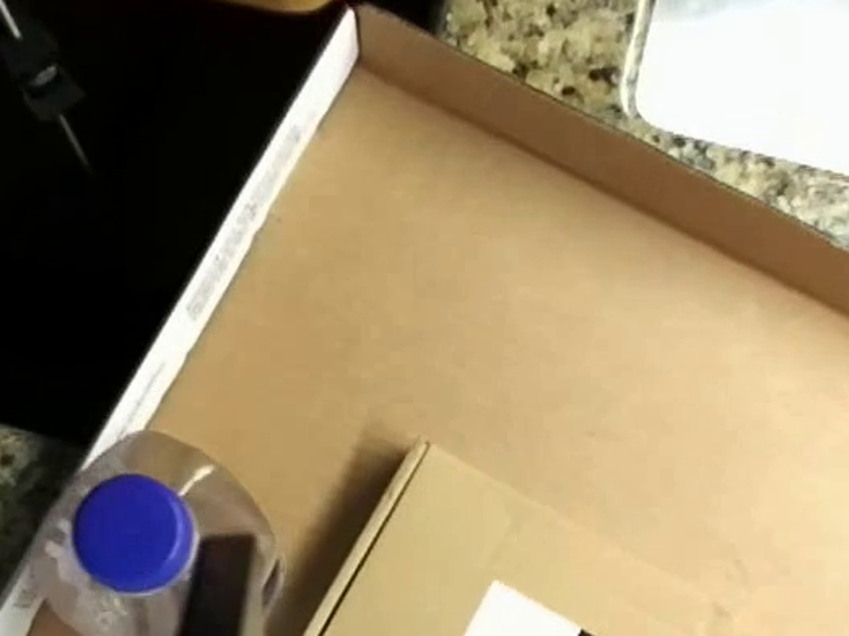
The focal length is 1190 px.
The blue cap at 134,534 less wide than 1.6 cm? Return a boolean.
False
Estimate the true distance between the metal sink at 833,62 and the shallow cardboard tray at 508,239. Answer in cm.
17.4 cm
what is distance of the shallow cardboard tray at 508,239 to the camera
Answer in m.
0.512 m
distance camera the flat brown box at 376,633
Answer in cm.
45.3 cm
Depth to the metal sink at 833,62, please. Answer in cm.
53.8 cm
